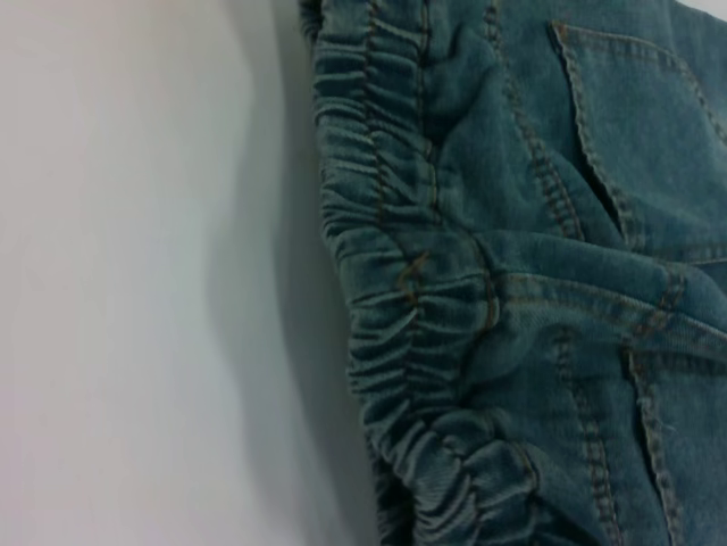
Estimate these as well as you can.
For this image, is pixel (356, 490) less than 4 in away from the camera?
No.
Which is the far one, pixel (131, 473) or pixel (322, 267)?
Pixel (322, 267) is more distant.
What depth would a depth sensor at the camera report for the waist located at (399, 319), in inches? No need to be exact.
About 7 in from the camera.
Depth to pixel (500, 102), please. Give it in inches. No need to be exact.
10 in or so.
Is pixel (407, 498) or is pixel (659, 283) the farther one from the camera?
Pixel (659, 283), I'd say.
